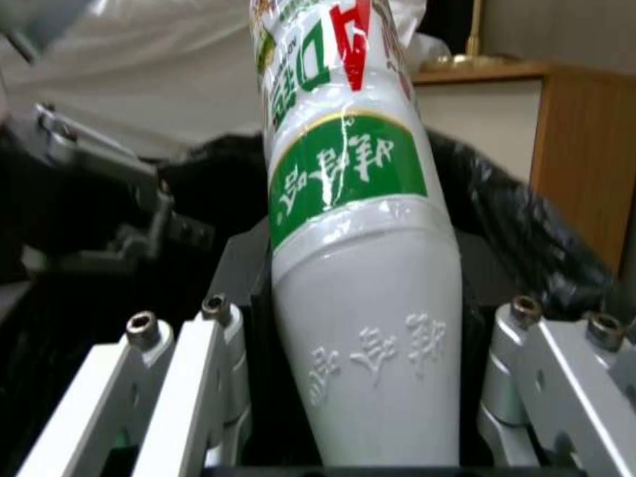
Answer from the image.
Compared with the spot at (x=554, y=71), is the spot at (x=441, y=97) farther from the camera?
yes
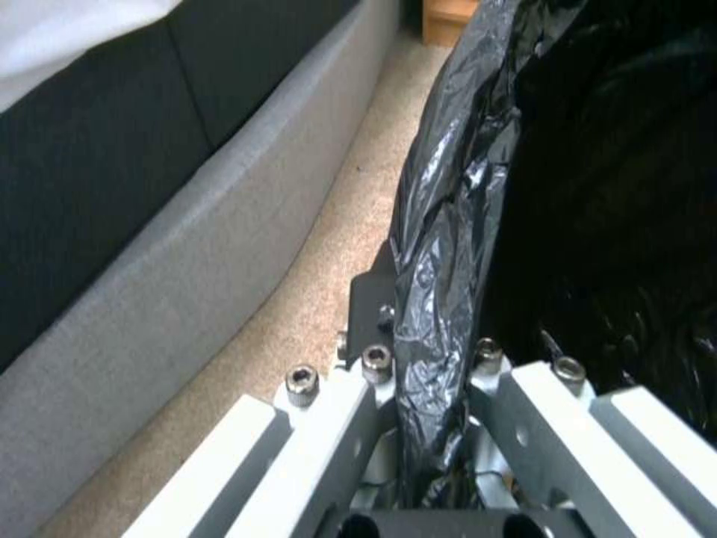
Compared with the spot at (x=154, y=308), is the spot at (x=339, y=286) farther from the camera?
yes
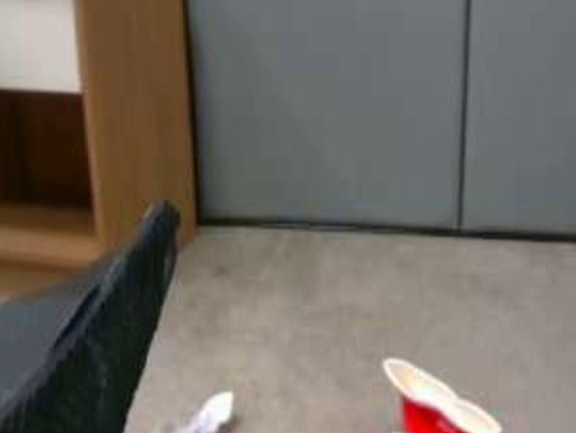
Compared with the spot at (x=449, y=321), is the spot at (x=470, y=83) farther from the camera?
yes
